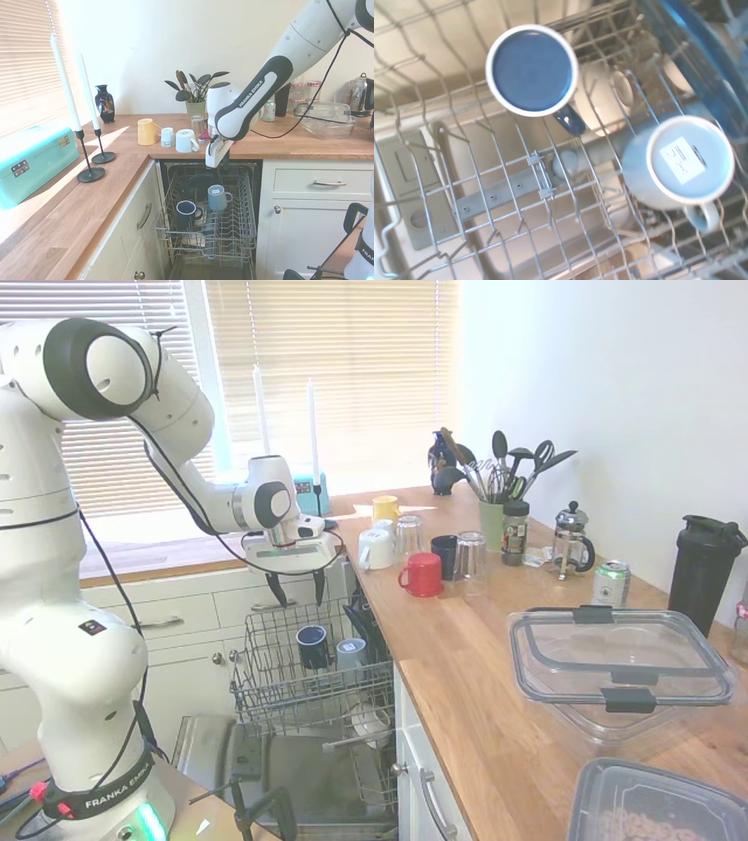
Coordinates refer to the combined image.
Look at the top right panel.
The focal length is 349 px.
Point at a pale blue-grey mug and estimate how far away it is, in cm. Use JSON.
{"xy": [681, 161], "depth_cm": 31.2}
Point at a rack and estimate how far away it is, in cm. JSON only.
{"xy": [514, 193], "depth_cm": 44.2}
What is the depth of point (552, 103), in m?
0.33
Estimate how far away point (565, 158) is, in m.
0.42
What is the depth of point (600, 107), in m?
0.66
